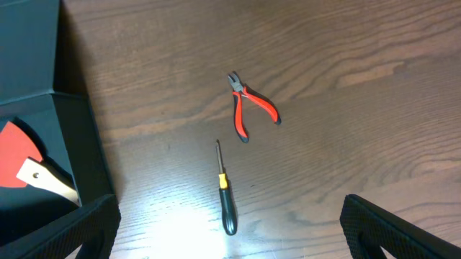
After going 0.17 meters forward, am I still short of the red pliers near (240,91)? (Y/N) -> Y
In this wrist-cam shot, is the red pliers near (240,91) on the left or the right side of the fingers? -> right
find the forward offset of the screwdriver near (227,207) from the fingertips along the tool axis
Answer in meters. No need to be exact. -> 0.21
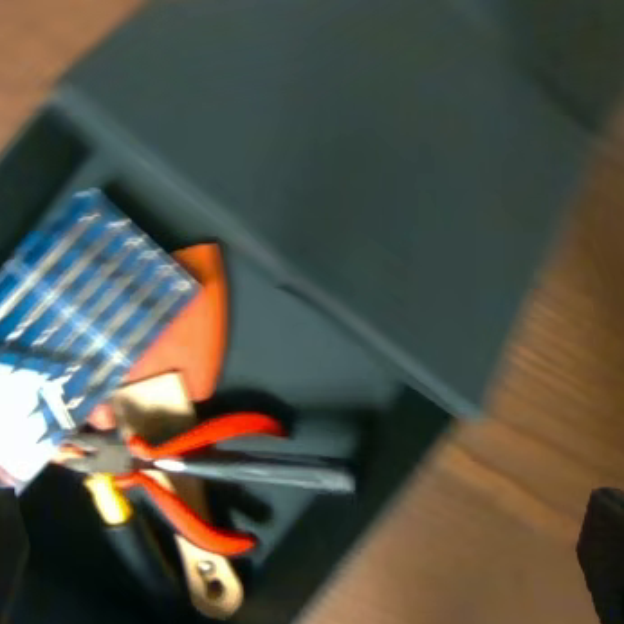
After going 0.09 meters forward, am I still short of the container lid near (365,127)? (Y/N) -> Y
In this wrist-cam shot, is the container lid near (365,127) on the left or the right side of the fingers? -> right
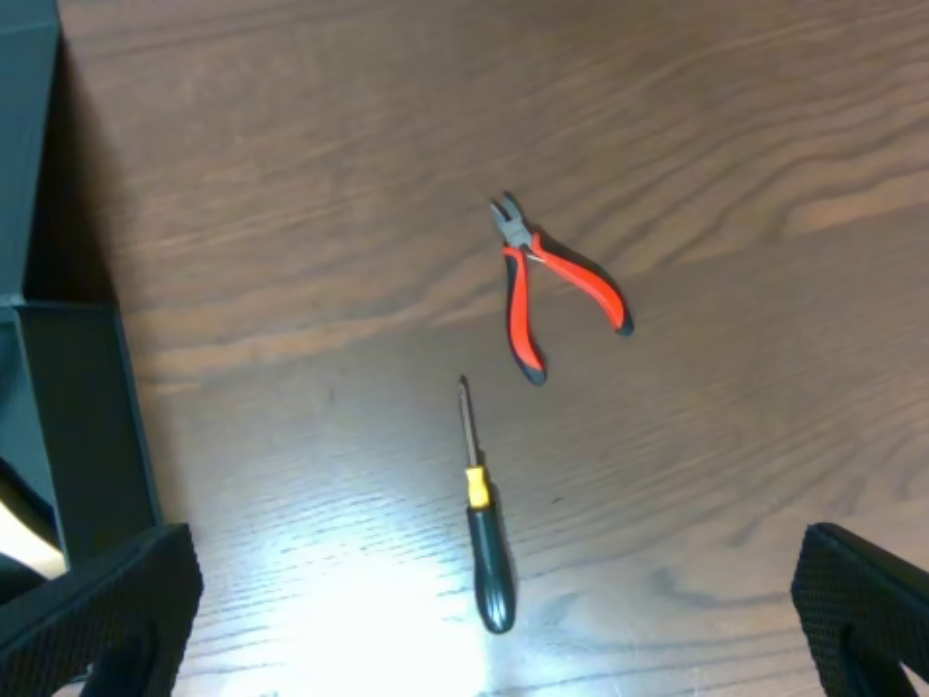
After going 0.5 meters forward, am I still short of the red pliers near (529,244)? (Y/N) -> N
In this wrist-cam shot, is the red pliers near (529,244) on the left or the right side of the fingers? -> right
